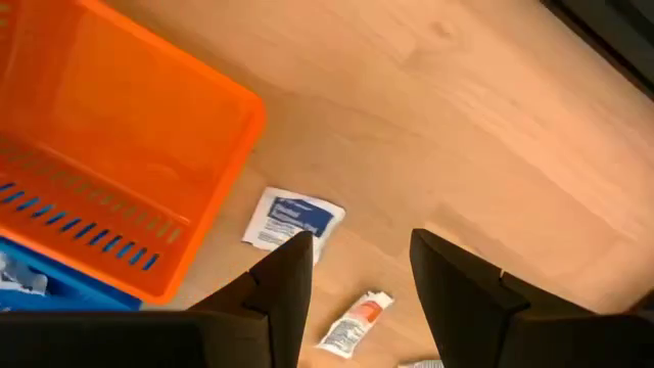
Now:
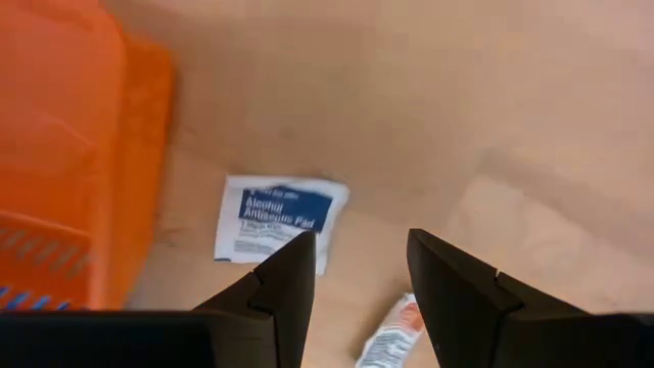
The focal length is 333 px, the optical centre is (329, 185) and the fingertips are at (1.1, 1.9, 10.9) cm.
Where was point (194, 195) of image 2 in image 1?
[241, 194]
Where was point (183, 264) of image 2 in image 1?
[219, 241]
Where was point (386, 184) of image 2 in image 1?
[370, 214]
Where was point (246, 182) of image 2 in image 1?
[279, 193]
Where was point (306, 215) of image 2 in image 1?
[313, 223]
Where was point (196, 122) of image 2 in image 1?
[258, 147]
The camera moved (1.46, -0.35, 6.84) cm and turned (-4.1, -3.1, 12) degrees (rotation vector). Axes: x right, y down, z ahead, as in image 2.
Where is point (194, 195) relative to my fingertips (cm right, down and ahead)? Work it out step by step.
Match in image 1: (241, 194)
Lens distortion: small
Corrected for the turn = (241, 194) rotated by (4.1, 3.1, -12) degrees = (261, 186)
Disparity in x = 261 − 194 = 67 px
Pixels from centre = 261 − 329 = -68 px
Depth = (focal length × move right − pixels from centre × move ahead) ÷ disparity = (333 × 1.46 − (-68) × 6.84) ÷ 67 = (486.18 − (-465.12)) ÷ 67 = 951.3 ÷ 67 = 14.2 cm
Right of the camera = (x − centre x) × depth ÷ focal length = (194 − 329) × 14.2 ÷ 333 = -5.8 cm
Down from the camera = (y − centre y) × depth ÷ focal length = (195 − 185) × 14.2 ÷ 333 = 0.4 cm
Offset = (right, down, depth) − fingertips = (-5.8, 0.4, 14.2) − (1.1, 1.9, 10.9) = (-6.9, -1.5, 3.3) cm
Would the fingertips close on that exact spot? no
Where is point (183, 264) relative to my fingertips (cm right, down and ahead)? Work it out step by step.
Match in image 1: (219, 241)
Lens distortion: small
Corrected for the turn = (219, 241) rotated by (4.1, 3.1, -12) degrees = (251, 235)
Disparity in x = 251 − 183 = 68 px
Pixels from centre = 251 − 329 = -78 px
Depth = (focal length × move right − pixels from centre × move ahead) ÷ disparity = (333 × 1.46 − (-78) × 6.84) ÷ 68 = (486.18 − (-533.52)) ÷ 68 = 1019.7 ÷ 68 = 15.0 cm
Right of the camera = (x − centre x) × depth ÷ focal length = (183 − 329) × 15.0 ÷ 333 = -6.6 cm
Down from the camera = (y − centre y) × depth ÷ focal length = (264 − 185) × 15.0 ÷ 333 = 3.6 cm
Offset = (right, down, depth) − fingertips = (-6.6, 3.6, 15.0) − (1.1, 1.9, 10.9) = (-7.7, 1.7, 4.1) cm
Would the fingertips close on that exact spot? no
